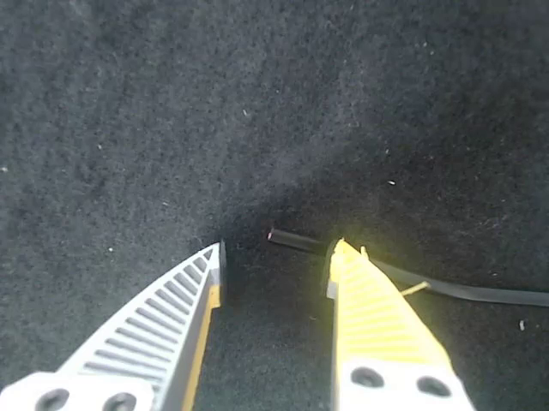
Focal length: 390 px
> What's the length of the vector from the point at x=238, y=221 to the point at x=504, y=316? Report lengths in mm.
Somewhere around 85 millimeters.
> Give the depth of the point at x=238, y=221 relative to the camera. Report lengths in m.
0.112 meters from the camera.
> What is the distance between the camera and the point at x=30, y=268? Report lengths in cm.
The point at x=30, y=268 sits about 11.7 centimeters away.
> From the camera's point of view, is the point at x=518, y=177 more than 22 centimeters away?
No
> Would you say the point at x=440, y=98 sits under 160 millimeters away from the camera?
Yes
